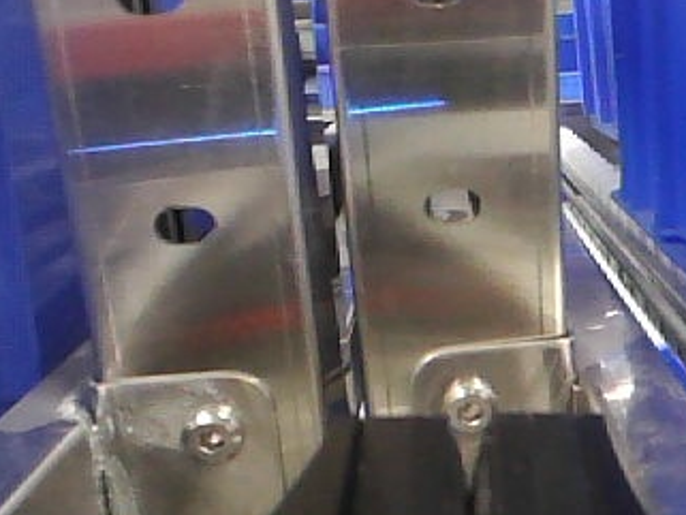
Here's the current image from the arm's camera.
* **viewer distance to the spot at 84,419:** 10 inches
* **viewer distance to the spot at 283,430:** 10 inches
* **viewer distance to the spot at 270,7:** 9 inches
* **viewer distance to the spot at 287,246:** 9 inches
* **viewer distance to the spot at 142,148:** 9 inches
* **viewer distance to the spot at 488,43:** 9 inches
